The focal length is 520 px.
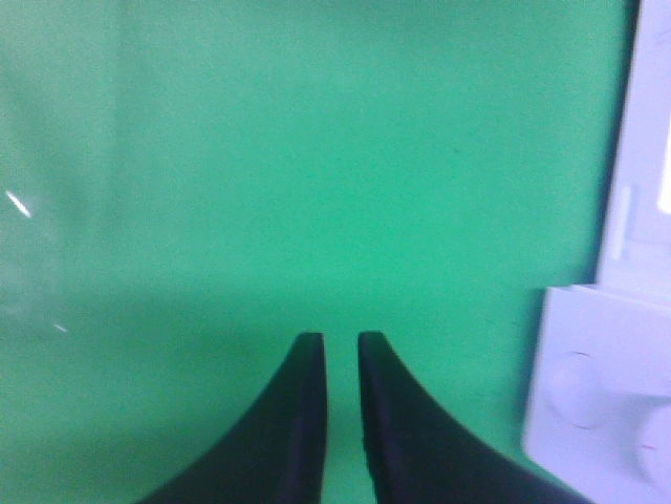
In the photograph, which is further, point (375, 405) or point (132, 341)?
point (132, 341)

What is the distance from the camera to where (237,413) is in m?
0.239

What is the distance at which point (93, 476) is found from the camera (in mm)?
218

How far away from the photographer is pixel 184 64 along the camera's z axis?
0.212 metres

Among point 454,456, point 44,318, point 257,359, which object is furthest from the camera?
point 257,359

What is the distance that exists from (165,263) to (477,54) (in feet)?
0.598

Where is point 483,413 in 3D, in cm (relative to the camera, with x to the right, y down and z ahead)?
(8.4, 10.2, 29.9)

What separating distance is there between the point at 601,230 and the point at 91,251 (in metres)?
0.277

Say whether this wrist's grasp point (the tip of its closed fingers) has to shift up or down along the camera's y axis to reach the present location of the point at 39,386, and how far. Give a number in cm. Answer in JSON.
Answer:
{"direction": "down", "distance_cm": 2.8}

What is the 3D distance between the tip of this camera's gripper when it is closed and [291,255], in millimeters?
123

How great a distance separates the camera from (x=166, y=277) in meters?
0.219

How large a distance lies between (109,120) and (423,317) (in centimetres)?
17.4

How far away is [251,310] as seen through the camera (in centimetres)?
23.5

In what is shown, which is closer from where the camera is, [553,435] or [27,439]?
[27,439]

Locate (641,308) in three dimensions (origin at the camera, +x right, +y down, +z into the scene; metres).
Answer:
(0.130, 0.032, 0.225)

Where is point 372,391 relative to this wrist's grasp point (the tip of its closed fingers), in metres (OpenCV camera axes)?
(0.007, -0.003, -0.025)

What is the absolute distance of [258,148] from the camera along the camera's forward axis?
0.227 meters

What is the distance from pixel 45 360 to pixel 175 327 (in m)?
0.049

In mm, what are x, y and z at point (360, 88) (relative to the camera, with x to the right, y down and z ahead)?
(11, -67, 243)

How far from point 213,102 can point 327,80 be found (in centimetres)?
5.3

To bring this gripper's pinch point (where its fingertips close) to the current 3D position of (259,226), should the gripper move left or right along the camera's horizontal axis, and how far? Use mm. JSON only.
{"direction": "left", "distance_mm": 34}

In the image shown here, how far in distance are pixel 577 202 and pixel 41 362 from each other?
0.924ft

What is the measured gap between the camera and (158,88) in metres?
0.209

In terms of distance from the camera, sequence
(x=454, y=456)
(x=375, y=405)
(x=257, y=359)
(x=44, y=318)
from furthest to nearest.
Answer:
1. (x=257, y=359)
2. (x=44, y=318)
3. (x=375, y=405)
4. (x=454, y=456)

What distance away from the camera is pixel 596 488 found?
234mm

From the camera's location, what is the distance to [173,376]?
22.5 cm
